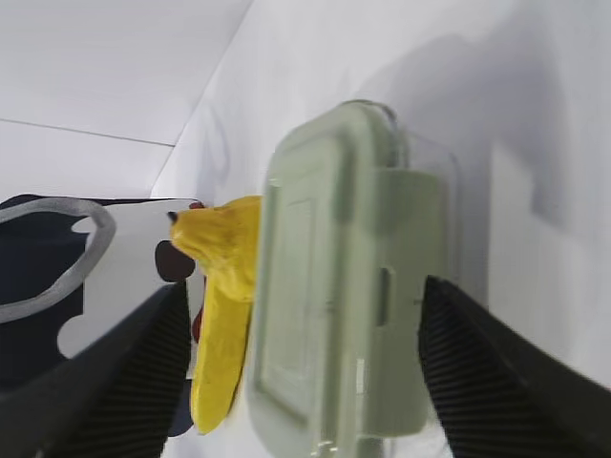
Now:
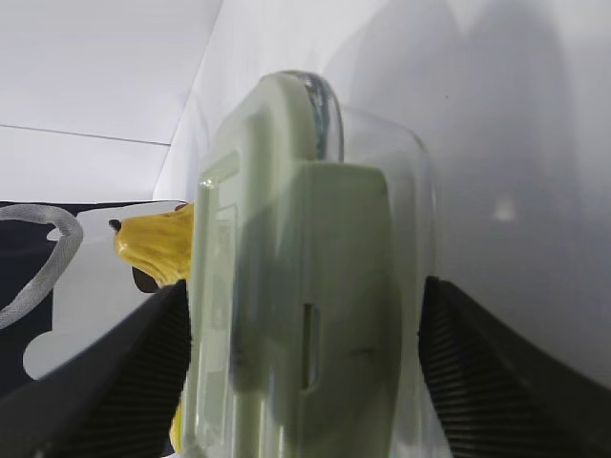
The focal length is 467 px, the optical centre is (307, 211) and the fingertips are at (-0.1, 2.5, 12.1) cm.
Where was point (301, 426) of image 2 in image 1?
[378, 353]
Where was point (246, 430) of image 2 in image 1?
[332, 358]
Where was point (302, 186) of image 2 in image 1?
[382, 186]
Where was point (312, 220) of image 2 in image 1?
[388, 210]
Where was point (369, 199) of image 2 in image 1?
[430, 197]
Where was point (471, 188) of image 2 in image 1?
[492, 193]
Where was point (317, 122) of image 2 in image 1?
[391, 140]
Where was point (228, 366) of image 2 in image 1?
[308, 318]
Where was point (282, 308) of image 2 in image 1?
[365, 271]
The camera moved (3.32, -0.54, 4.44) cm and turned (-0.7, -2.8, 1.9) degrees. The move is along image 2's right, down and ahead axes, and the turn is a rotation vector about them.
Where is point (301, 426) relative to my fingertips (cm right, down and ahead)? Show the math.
Same point in image 1: (378, 353)
Lens distortion: small
Corrected for the turn = (378, 353) rotated by (0.7, 2.8, -1.9) degrees = (406, 345)
Shift in x = 406 - 301 = 105 px
Pixels from centre = 406 - 307 = 99 px
Depth = (focal length * move right - pixels from centre * move ahead) / shift = (467 * 3.32 - 99 * 4.44) / 105 = (1550.44 - 439.56) / 105 = 1110.88 / 105 = 10.6 cm
Right of the camera = (x - centre x) * depth / focal length = (301 - 307) * 10.6 / 467 = -0.1 cm
Down from the camera = (y - centre y) * depth / focal length = (426 - 211) * 10.6 / 467 = 4.9 cm
Offset = (right, down, depth) - fingertips = (-0.1, 4.9, 10.6) - (-0.1, 2.5, 12.1) = (0.0, 2.4, -1.5) cm
Is that point where the fingertips would close? maybe
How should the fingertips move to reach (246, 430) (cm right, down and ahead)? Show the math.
Same point in image 1: (332, 358)
Lens distortion: small
Corrected for the turn = (332, 358) rotated by (0.7, 2.8, -1.9) degrees = (360, 351)
Shift in x = 360 - 246 = 114 px
Pixels from centre = 360 - 307 = 53 px
Depth = (focal length * move right - pixels from centre * move ahead) / shift = (467 * 3.32 - 53 * 4.44) / 114 = (1550.44 - 235.32) / 114 = 1315.12 / 114 = 11.5 cm
Right of the camera = (x - centre x) * depth / focal length = (246 - 307) * 11.5 / 467 = -1.5 cm
Down from the camera = (y - centre y) * depth / focal length = (430 - 211) * 11.5 / 467 = 5.4 cm
Offset = (right, down, depth) - fingertips = (-1.5, 5.4, 11.5) - (-0.1, 2.5, 12.1) = (-1.4, 2.9, -0.6) cm
Is that point where the fingertips would close? no
